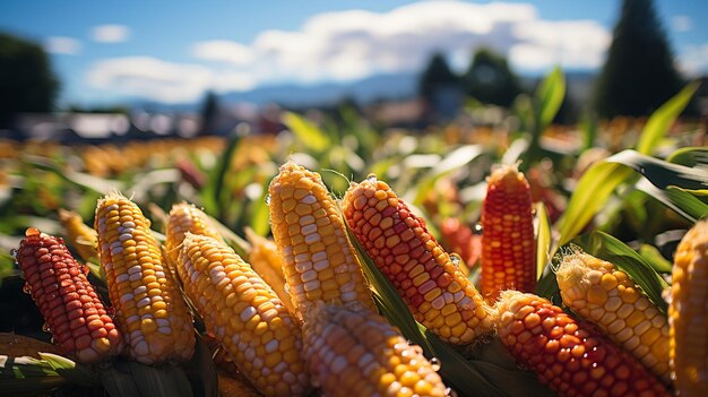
Find the depth of the red corn cob at pixel <415, 262>. Tell me briefly. Depth: 54.6 centimetres.
Is the sunlit leaf at pixel <664, 119> further back in the scene than the corn cob at pixel <140, 285>? (yes/no) yes
Would you say the point at <100, 326> sits under 20 centimetres away from the camera? (yes/no) no
In this photo, does the point at <139, 276> lie less than 100 centimetres from the point the shot was taken from? (yes/no) yes
depth from camera for the point at <33, 257>
Tell me briefly. Looks like 58.3 centimetres.
Tell me the distance from the camera to the point at <128, 276>. Tell me briefly. Roughly 57.4 centimetres from the viewpoint.
